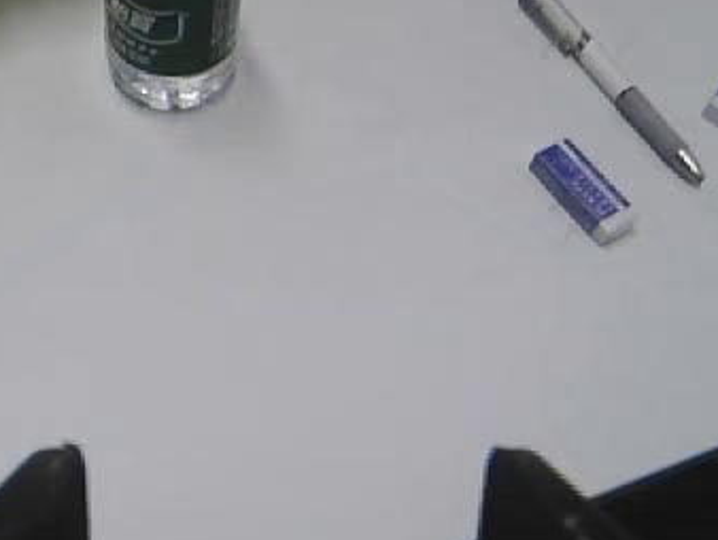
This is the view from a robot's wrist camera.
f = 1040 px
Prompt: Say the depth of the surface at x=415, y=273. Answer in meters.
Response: About 0.445 m

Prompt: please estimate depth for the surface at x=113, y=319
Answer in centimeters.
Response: About 40.7 cm

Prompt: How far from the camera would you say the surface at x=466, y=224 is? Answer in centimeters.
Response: About 46.2 cm

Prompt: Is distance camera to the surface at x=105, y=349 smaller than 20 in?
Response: Yes

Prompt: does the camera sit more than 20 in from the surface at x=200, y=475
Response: No

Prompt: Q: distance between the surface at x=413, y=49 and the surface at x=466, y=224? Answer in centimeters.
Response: About 10.2 cm

